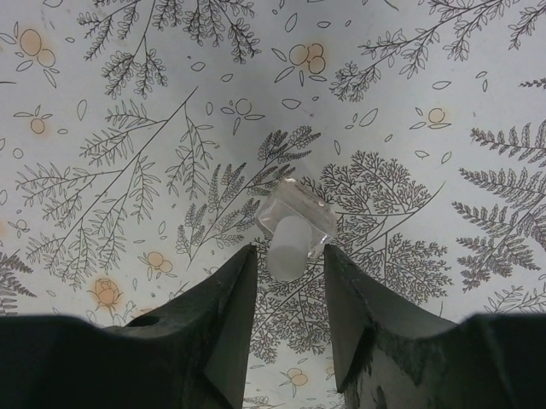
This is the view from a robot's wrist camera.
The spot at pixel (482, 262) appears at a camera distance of 19.4 cm.
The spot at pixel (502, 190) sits 18.0 cm from the camera.
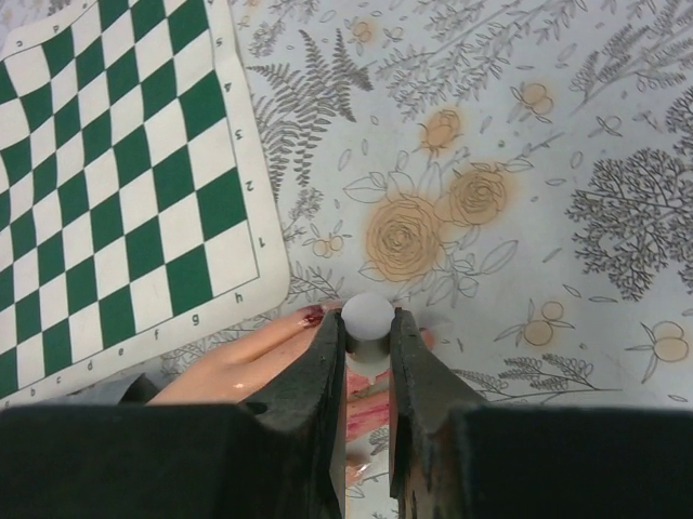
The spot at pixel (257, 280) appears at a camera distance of 27.4 cm.
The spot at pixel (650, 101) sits 18.2 cm from the camera.
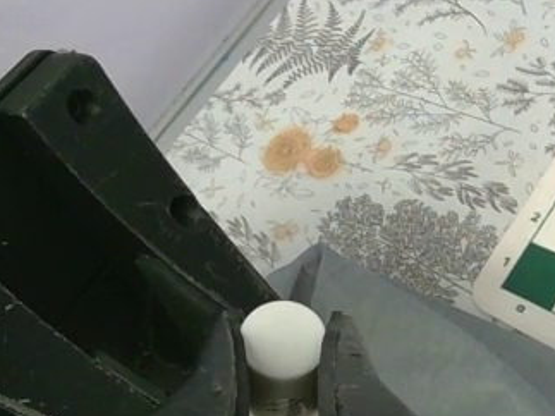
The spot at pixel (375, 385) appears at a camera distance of 10.1 cm.
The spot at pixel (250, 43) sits 73.0 cm from the camera.
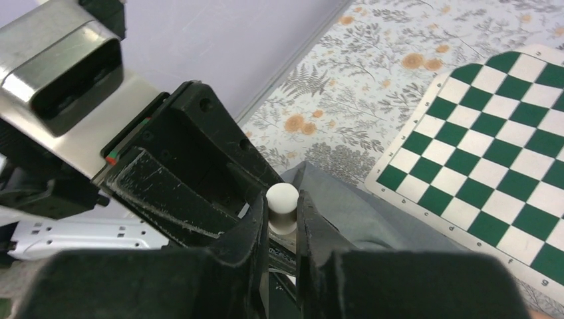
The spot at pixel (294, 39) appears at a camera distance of 77.7 cm.
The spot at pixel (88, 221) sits 40.7 cm from the camera.
